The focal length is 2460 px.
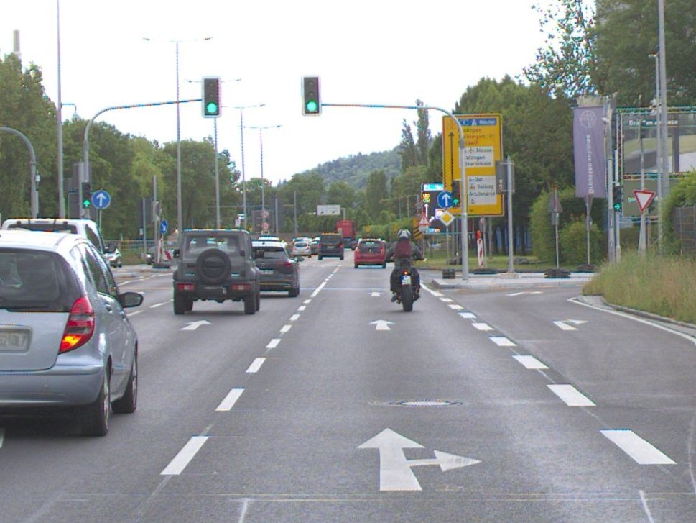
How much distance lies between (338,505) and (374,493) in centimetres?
49

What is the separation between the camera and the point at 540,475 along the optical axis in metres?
15.9

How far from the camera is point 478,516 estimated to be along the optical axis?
44.7ft

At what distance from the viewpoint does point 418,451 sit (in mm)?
17711

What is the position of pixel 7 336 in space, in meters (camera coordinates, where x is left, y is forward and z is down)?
(2.45, 17.85, 0.53)

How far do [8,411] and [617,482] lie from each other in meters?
4.81

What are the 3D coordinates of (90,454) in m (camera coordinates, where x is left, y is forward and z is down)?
(1.82, 17.52, 1.35)

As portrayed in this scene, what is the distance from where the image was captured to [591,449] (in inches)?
703

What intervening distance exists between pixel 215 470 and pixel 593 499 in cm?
284

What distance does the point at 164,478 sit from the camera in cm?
1583

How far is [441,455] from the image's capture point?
57.0 feet

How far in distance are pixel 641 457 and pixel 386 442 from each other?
2.09 metres

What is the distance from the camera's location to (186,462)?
55.5 feet

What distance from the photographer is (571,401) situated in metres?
23.4

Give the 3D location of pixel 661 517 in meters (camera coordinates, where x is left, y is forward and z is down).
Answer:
(-1.78, 13.92, 1.44)

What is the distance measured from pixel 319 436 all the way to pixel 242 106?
6110 centimetres

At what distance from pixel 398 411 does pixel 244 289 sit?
2633 centimetres

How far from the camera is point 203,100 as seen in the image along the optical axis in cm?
8013
